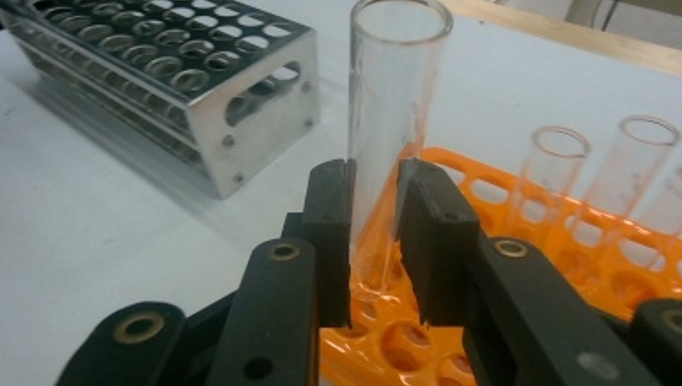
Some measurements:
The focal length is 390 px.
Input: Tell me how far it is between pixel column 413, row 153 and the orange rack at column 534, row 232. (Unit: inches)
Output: 4.4
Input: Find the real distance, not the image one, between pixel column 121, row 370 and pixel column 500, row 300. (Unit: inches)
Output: 2.2
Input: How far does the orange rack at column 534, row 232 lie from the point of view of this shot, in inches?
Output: 6.6
